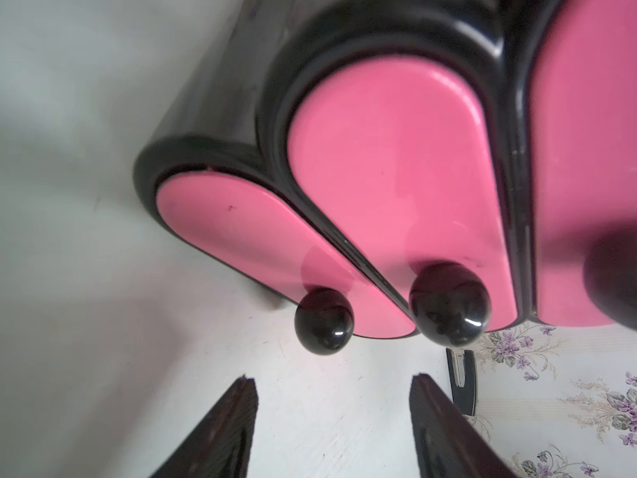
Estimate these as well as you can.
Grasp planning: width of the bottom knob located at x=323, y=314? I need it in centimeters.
around 2.7 cm

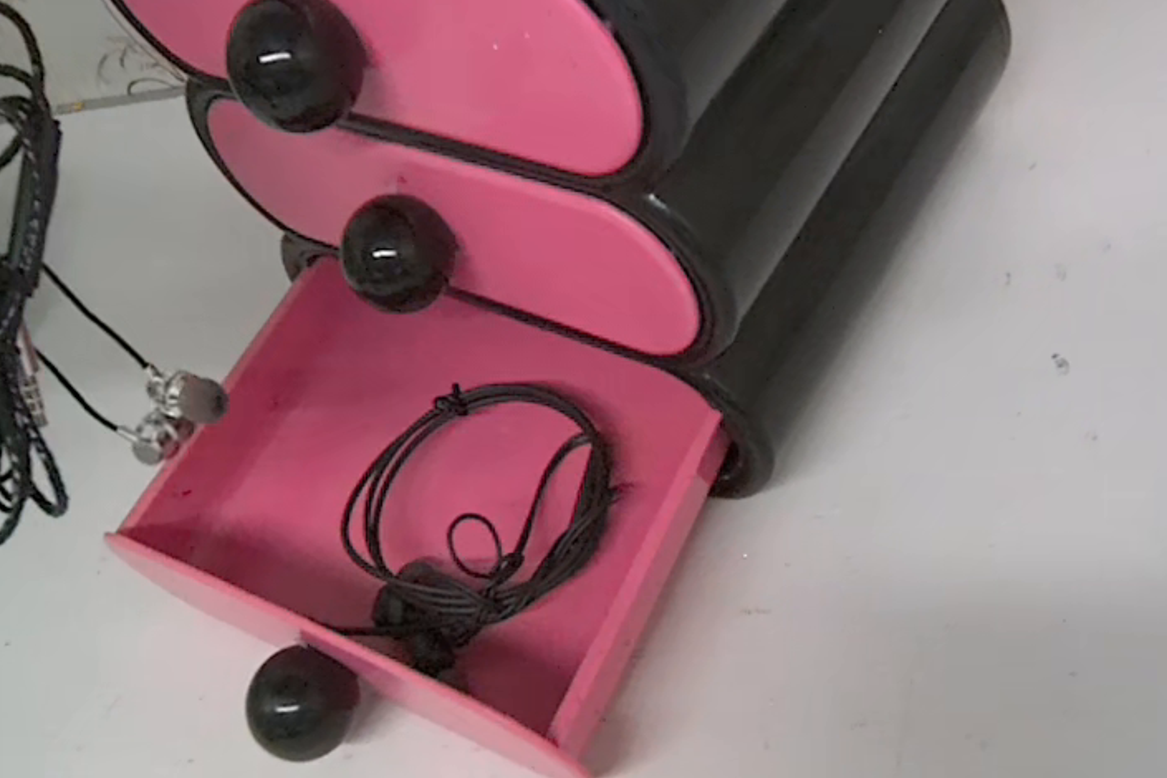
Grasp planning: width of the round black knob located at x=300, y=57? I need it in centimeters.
around 2.9 cm

